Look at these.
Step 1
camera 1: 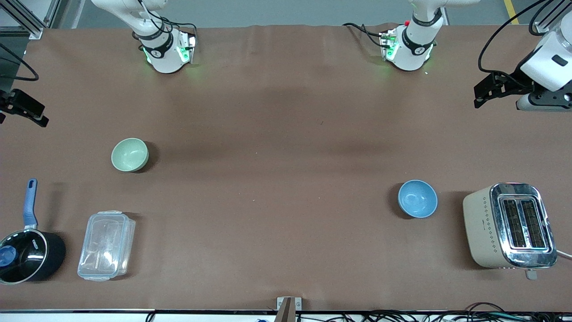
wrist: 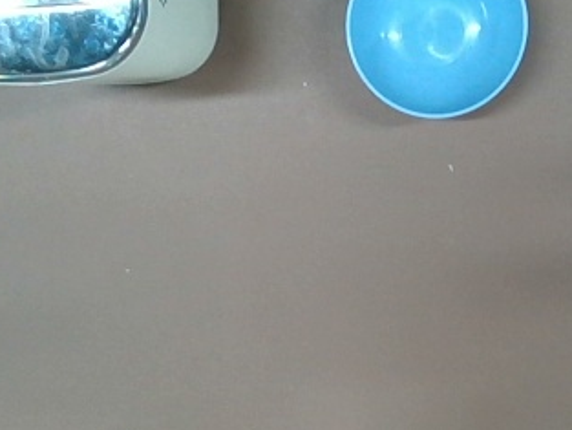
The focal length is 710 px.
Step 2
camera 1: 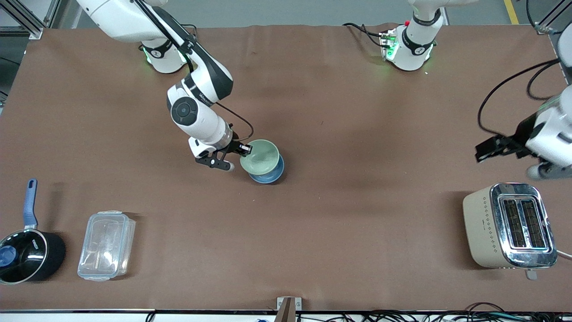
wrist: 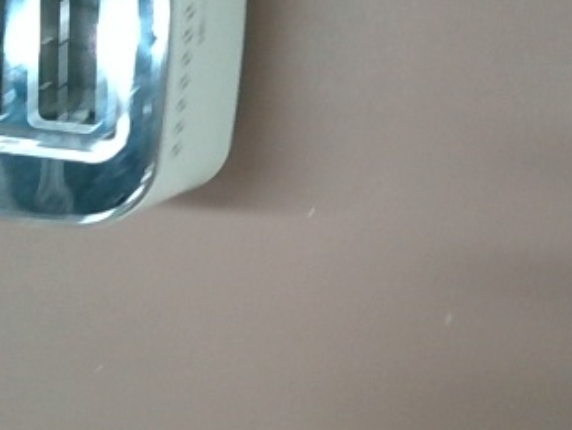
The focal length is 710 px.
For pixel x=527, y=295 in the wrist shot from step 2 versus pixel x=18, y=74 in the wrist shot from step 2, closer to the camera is pixel x=18, y=74 in the wrist shot from step 2.
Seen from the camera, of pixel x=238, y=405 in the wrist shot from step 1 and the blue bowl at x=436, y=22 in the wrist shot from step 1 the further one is pixel x=238, y=405 in the wrist shot from step 1.
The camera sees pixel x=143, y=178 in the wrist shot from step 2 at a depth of 0.41 metres.
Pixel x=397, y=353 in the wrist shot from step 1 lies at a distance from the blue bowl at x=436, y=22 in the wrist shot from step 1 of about 0.28 metres.
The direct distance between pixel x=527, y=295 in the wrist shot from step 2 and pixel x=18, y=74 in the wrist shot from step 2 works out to 0.39 metres.
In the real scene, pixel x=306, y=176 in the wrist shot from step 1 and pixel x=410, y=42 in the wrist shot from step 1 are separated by 0.14 metres, point to point.
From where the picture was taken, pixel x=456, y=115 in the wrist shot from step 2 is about 0.53 metres away.
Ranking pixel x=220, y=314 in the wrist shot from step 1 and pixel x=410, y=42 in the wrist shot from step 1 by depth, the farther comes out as pixel x=220, y=314 in the wrist shot from step 1.
